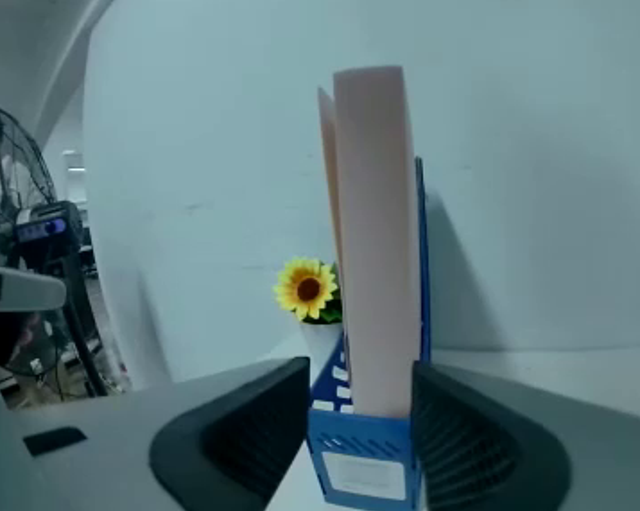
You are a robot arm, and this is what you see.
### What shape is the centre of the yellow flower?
The centre of the flower is round.

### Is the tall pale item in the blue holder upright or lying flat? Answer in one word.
Upright

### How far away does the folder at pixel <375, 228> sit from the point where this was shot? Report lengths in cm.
around 13.7 cm

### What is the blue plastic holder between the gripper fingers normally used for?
Holding files and papers

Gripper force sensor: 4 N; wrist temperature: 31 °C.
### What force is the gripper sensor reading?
4 N

